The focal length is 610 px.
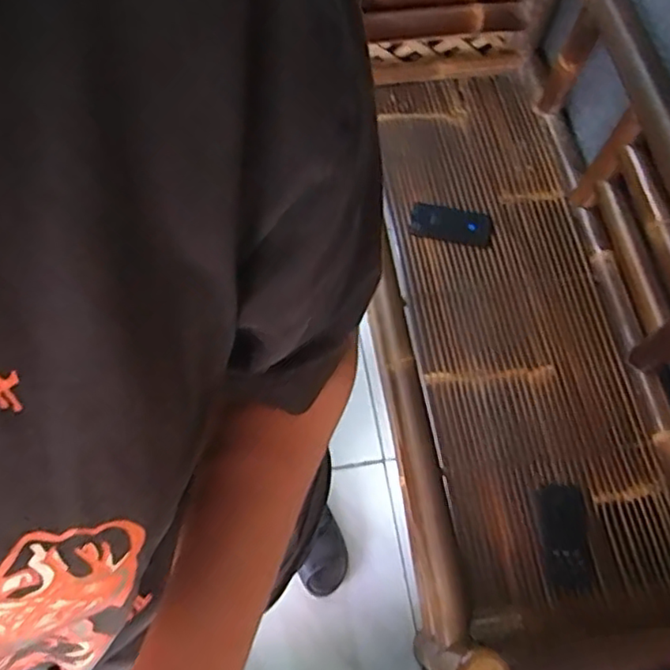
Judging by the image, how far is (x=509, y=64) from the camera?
1.330m

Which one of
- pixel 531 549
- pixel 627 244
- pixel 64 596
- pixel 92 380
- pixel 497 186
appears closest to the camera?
pixel 92 380

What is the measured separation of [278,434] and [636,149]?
3.143 ft

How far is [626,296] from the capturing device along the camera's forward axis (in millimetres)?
1081

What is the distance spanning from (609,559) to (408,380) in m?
0.429

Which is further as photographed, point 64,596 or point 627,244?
point 627,244

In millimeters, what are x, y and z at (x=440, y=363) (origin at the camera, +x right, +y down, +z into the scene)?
(189, 52, 1092)

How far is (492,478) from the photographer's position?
1.023 meters

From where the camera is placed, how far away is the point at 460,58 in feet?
4.477

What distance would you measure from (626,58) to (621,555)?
800 millimetres

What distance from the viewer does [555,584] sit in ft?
3.122

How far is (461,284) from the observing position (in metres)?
1.171

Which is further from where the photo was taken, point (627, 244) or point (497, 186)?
point (497, 186)

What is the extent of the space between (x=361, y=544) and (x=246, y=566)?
110.1 centimetres

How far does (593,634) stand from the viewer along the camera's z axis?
870mm

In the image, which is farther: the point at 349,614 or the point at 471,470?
the point at 349,614

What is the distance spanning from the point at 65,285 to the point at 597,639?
3.102ft

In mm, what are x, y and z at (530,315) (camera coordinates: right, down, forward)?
(365, -36, 1139)

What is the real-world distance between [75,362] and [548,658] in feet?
3.018

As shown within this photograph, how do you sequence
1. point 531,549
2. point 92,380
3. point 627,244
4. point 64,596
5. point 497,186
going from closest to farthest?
point 92,380 < point 64,596 < point 531,549 < point 627,244 < point 497,186

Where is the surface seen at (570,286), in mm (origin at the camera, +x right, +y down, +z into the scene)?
(446, -92, 1157)

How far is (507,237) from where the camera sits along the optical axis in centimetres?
121.0

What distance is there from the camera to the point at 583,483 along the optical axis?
1.015 meters
